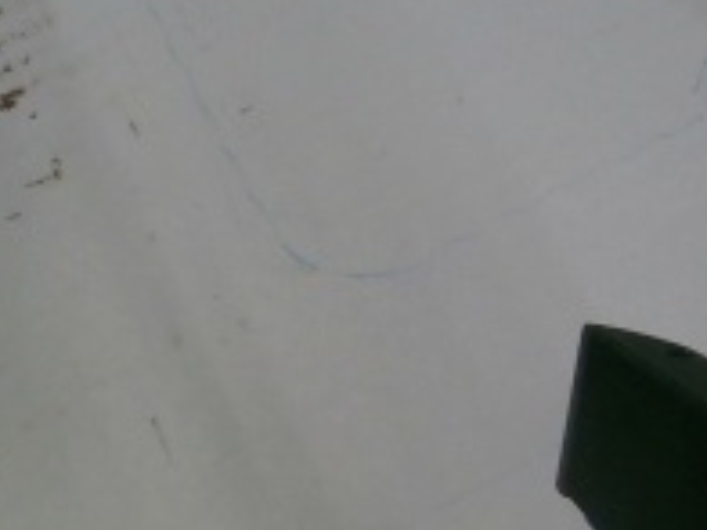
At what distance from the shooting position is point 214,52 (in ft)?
0.923

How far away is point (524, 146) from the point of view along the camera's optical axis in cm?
28.9

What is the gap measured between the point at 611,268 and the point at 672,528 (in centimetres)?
19.9

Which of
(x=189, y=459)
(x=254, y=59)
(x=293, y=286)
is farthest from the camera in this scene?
(x=254, y=59)

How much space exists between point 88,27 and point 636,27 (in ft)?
0.644

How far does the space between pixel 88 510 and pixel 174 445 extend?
0.109 feet

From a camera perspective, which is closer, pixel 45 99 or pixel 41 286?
pixel 41 286

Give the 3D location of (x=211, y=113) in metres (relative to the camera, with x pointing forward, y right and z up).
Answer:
(0.274, -0.050, 0.053)

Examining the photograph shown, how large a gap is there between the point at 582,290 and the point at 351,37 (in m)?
0.118

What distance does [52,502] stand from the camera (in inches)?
8.84

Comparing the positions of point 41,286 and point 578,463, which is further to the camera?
point 41,286

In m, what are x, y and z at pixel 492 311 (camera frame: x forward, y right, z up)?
(0.268, 0.043, -0.016)

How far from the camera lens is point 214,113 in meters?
0.274

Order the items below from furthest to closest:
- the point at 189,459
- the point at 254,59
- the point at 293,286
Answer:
1. the point at 254,59
2. the point at 293,286
3. the point at 189,459

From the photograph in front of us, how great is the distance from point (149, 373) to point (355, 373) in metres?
0.066

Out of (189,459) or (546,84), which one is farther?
(546,84)

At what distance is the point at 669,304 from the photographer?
27.9 centimetres

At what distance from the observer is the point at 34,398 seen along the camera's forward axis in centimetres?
23.3

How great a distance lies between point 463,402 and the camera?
0.257m

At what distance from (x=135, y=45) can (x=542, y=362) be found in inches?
6.94

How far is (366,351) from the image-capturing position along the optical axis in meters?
0.257

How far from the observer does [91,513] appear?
0.741 ft

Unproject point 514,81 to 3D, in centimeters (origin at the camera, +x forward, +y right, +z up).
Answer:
(29.7, 5.4, 6.4)
